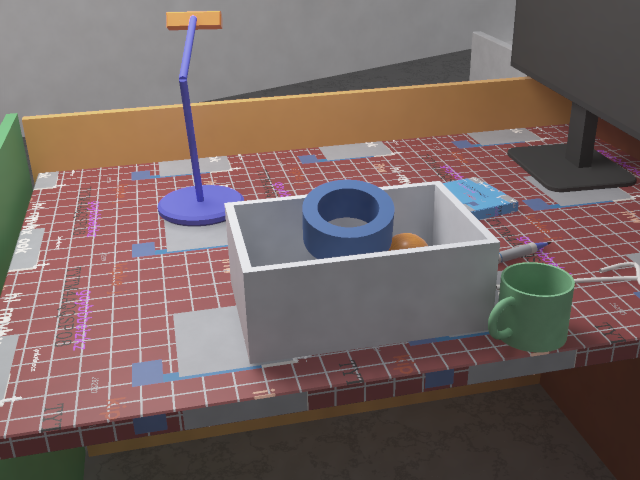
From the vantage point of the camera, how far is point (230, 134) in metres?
1.511

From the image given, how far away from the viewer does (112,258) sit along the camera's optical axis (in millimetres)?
1128

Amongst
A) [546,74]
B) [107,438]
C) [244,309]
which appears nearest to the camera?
[107,438]

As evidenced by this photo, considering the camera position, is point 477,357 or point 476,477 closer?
point 477,357

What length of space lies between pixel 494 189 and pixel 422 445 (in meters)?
0.749

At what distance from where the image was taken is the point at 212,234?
119.5cm

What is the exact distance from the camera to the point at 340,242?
893 millimetres

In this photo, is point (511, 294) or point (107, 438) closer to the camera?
point (107, 438)

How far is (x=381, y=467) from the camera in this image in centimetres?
171.3

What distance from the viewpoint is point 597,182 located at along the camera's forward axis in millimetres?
1331

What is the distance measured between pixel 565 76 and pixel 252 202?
713mm

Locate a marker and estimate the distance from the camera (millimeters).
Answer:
(520,251), 1093 millimeters

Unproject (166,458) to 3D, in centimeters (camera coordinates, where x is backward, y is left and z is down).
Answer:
(-175.4, 35.5, 50.6)

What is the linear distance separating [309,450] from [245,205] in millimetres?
942

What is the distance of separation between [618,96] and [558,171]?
0.651 feet

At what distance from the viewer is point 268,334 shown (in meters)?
0.866

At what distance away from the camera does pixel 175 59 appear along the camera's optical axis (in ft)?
14.126

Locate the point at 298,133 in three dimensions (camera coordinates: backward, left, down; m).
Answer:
(-1.541, 0.044, -0.217)
